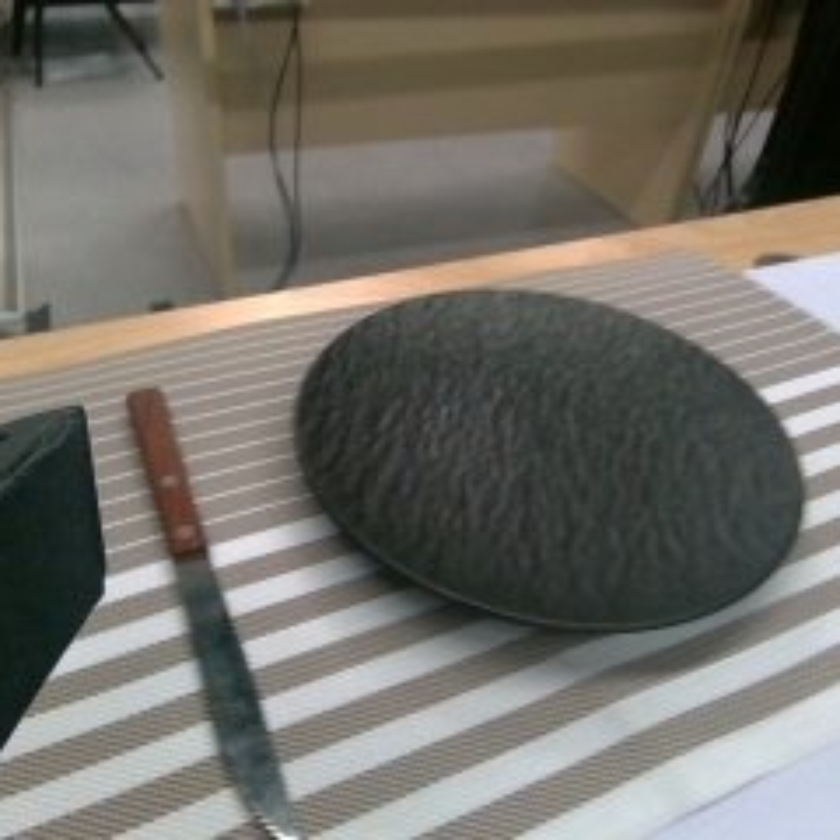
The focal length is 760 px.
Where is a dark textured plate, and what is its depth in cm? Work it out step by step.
Position in the image: (547, 460)
Edge pixels: (299, 396), (795, 520)
Size in pixels = √((795 − 299)² + (520 − 396)²) = 511 px
Actual size ≈ 20.0 cm
Depth = focal length × actual size ÷ size in pixels = 760 × 20.0 ÷ 511 = 29.7 cm
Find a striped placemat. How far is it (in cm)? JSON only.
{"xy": [470, 726], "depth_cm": 23.8}
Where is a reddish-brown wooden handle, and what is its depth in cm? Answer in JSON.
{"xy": [152, 425], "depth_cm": 32.0}
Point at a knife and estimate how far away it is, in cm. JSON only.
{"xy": [246, 743], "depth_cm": 22.8}
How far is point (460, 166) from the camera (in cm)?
225.4
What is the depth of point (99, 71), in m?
2.708
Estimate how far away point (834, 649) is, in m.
0.268
